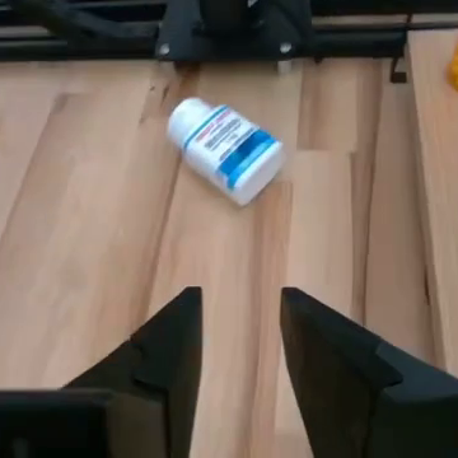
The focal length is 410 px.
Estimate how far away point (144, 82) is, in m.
0.388
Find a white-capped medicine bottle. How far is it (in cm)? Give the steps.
Location: (230, 150)
Edges: (175, 108), (269, 180)
Size in the image = √((269 − 175)² + (180 − 108)²) = 118 px
True size ≈ 9.0 cm
Depth = focal length × true size / size in the image = 410 × 9.0 / 118 = 31.3 cm
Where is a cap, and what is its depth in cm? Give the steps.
Location: (194, 110)
Edges: (170, 137), (201, 100)
Size in the image = √((201 − 170)² + (137 − 100)²) = 48 px
True size ≈ 3.7 cm
Depth = focal length × true size / size in the image = 410 × 3.7 / 48 = 31.6 cm
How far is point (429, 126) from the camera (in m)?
0.269
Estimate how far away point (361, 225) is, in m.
0.294
